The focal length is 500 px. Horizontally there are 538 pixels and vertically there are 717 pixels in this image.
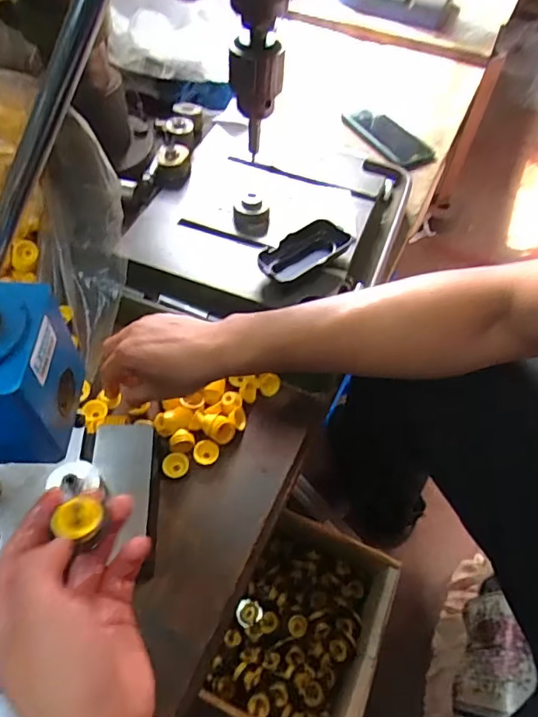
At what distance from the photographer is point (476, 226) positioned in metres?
1.251

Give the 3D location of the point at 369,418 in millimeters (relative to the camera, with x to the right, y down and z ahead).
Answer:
(161, 96, 797)

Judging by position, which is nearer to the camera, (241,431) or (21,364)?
(21,364)

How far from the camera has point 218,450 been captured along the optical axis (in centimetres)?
49.0

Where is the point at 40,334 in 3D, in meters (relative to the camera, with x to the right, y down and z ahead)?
(-0.110, -0.011, 0.240)

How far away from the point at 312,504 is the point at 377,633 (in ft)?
0.904

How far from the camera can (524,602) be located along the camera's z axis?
0.516 meters

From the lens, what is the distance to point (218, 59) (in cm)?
75.7

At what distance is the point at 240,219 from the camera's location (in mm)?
571

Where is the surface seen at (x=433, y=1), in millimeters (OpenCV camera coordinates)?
(301, -652, 912)

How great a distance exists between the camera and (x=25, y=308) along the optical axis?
0.239 m

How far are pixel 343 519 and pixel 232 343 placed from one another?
554mm

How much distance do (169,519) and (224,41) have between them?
643 millimetres

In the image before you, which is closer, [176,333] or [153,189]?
[176,333]

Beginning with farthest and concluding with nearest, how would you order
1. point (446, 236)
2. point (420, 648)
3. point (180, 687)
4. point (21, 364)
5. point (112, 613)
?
1. point (446, 236)
2. point (420, 648)
3. point (180, 687)
4. point (112, 613)
5. point (21, 364)

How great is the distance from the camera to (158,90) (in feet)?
2.321

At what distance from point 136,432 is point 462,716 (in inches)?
18.09

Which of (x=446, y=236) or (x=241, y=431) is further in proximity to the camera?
(x=446, y=236)

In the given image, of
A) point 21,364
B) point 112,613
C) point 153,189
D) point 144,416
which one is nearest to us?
point 21,364

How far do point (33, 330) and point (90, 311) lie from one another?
331mm

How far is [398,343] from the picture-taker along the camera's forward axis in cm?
41.7

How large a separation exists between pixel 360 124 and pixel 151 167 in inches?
14.91

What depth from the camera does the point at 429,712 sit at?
674 millimetres
